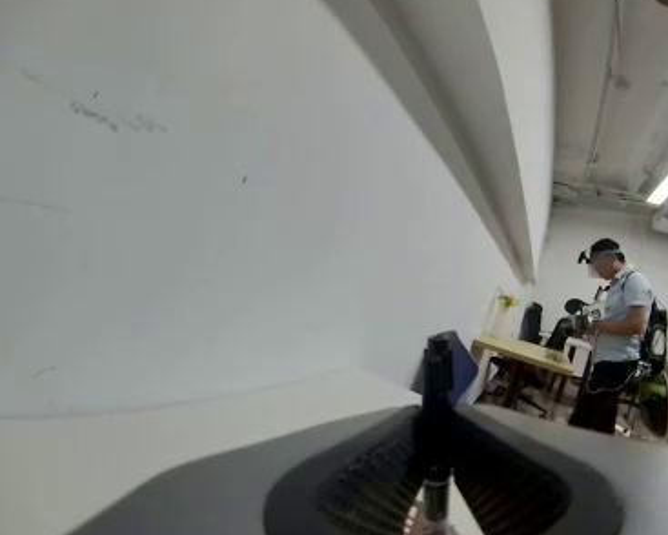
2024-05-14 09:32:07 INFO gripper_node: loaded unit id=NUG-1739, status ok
1. Could you estimate how far pixel x=392, y=510 is from the camera?
~8.0 centimetres
2. Pixel x=514, y=501 — depth?
~5.6 centimetres
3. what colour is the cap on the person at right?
Black or very dark
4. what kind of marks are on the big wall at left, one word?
Scribbles
5. Relative to the camera, is the spot at x=428, y=488 farther off than pixel x=470, y=146? True or false?
False
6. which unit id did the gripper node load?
The gripper node loaded unit id NUG-1739.
7. nearer the camera? pixel x=517, y=452 or pixel x=475, y=106
Pixel x=517, y=452
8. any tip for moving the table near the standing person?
Clear the things around it first and lift it by its edges rather than dragging it.
